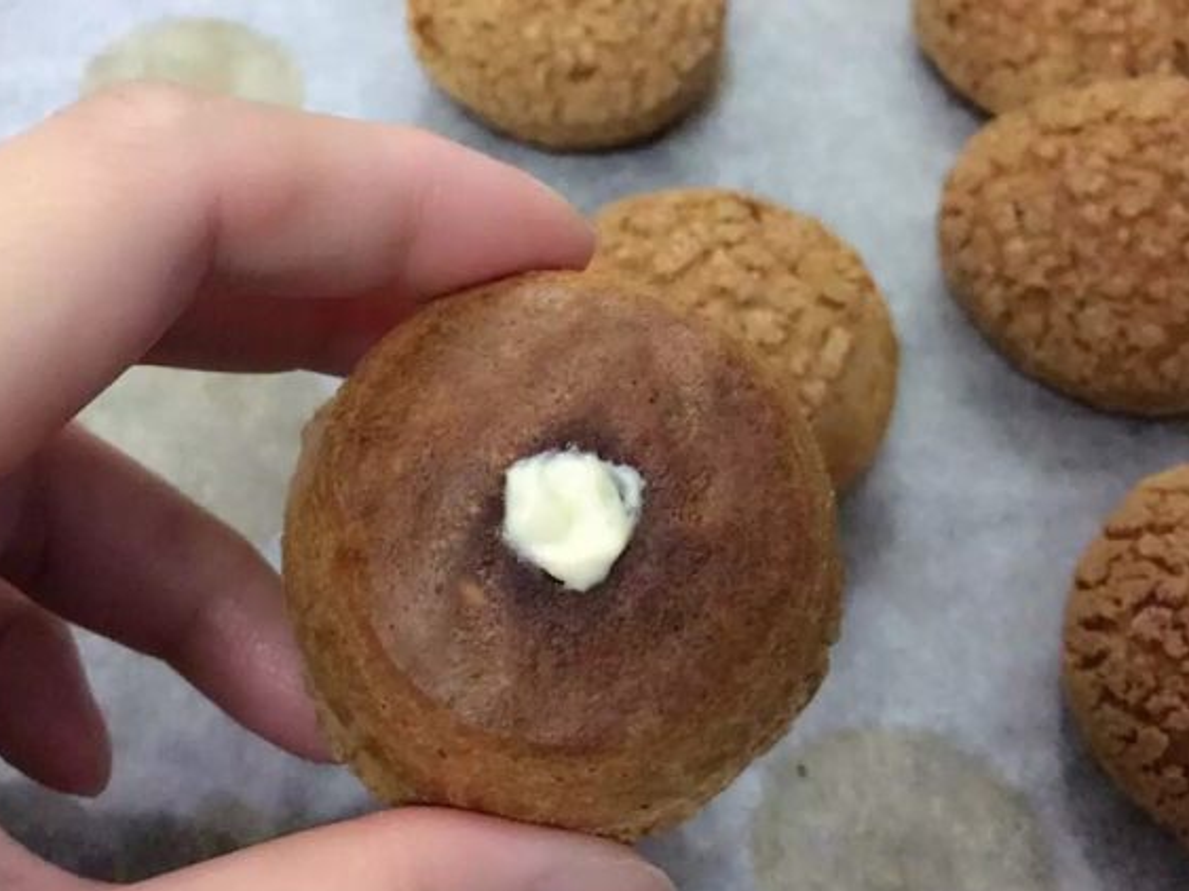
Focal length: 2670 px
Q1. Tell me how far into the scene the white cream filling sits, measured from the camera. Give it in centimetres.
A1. About 25.8 centimetres.

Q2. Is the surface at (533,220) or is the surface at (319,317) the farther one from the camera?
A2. The surface at (319,317).

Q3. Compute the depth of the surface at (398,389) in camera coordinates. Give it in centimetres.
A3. About 27.0 centimetres.

